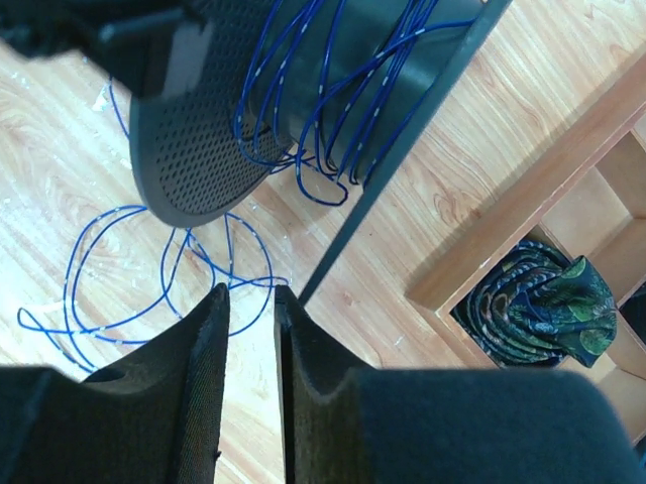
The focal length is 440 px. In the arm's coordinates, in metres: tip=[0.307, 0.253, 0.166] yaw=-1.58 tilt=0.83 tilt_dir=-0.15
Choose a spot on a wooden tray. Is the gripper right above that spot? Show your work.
Wooden tray: pixel (607, 199)
Where the gripper would land: (230, 257)
Offset right in the image ≈ 0.285 m
Offset up in the image ≈ 0.042 m
Image right, in the arm's axes = (cos(yaw), sin(yaw)) = (cos(-1.58), sin(-1.58)) = (-0.009, -1.000)
Image up, in the arm's axes = (-sin(yaw), cos(yaw)) = (1.000, -0.009)
Move = offset right × image right + offset up × image up = 0.285 × (-0.009, -1.000) + 0.042 × (1.000, -0.009) = (0.039, -0.285) m
Target = tip + move = (0.307, 0.253) + (0.039, -0.285) = (0.346, -0.032) m
Distance to move = √(0.039² + (-0.285)²) = 0.288 m
Lined up (within 0.02 m)? 0.288 ≥ 0.02, so no
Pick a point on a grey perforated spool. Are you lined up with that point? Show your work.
Grey perforated spool: pixel (196, 175)
Where the gripper would land: (230, 257)
Offset right in the image ≈ -0.019 m
Offset up in the image ≈ 0.043 m
Image right, in the arm's axes = (cos(yaw), sin(yaw)) = (cos(-1.58), sin(-1.58)) = (-0.009, -1.000)
Image up, in the arm's axes = (-sin(yaw), cos(yaw)) = (1.000, -0.009)
Move = offset right × image right + offset up × image up = -0.019 × (-0.009, -1.000) + 0.043 × (1.000, -0.009) = (0.043, 0.019) m
Target = tip + move = (0.307, 0.253) + (0.043, 0.019) = (0.350, 0.272) m
Distance to move = √(0.043² + 0.019²) = 0.047 m
Lined up (within 0.02 m)? 0.047 ≥ 0.02, so no
